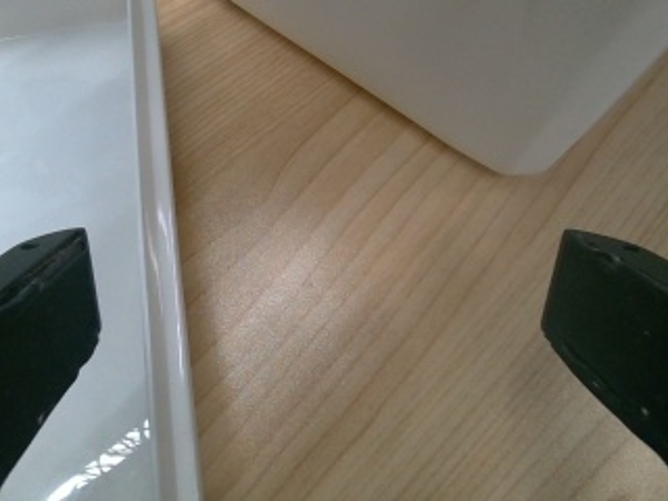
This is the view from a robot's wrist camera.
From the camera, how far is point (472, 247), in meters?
Looks like 0.144 meters.
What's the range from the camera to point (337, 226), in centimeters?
Maybe 14.5 centimeters.
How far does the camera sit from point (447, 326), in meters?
Its depth is about 0.134 meters.
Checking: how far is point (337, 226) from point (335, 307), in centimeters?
It comes to 2.7 centimeters.
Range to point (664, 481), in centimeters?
The camera is 12.1 centimeters from point (664, 481).
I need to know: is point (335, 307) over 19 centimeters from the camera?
No.
